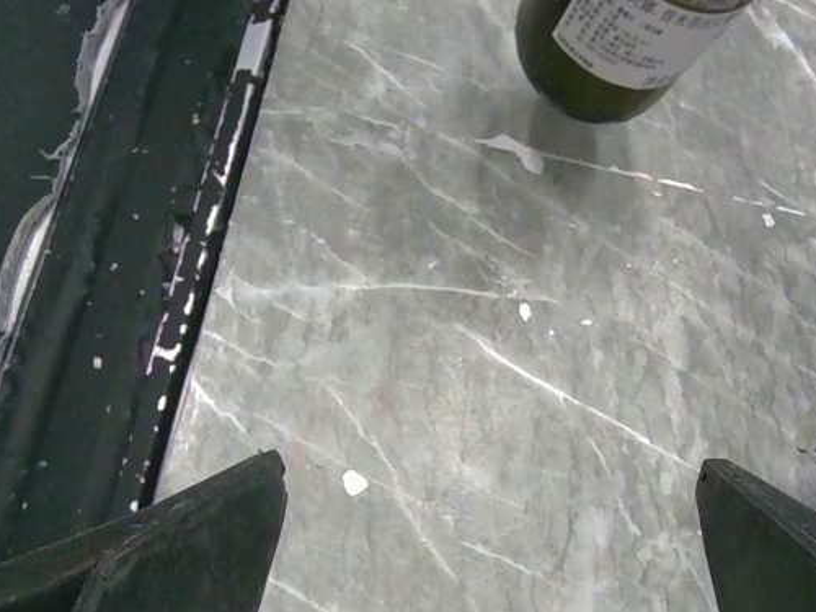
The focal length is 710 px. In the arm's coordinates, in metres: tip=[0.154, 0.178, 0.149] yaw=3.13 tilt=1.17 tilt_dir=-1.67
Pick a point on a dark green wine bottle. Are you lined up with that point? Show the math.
Dark green wine bottle: pixel (609, 49)
Where the gripper would land if lowered straight down: (428, 536)
Error right in the picture ≈ 0.054 m
Error up in the picture ≈ 0.171 m
Picture right, in the arm's axes = (cos(yaw), sin(yaw)) = (cos(3.13), sin(3.13)) = (-1.000, 0.012)
Picture up, in the arm's axes = (-sin(yaw), cos(yaw)) = (-0.012, -1.000)
Move = error right × picture right + error up × picture up = 0.054 × (-1.000, 0.012) + 0.171 × (-0.012, -1.000) = (-0.056, -0.170) m
Target = tip + move = (0.154, 0.178) + (-0.056, -0.170) = (0.098, 0.008) m
Distance to move = √((-0.056)² + (-0.170)²) = 0.179 m
Lined up (within 0.02 m)? 0.179 ≥ 0.02, so no
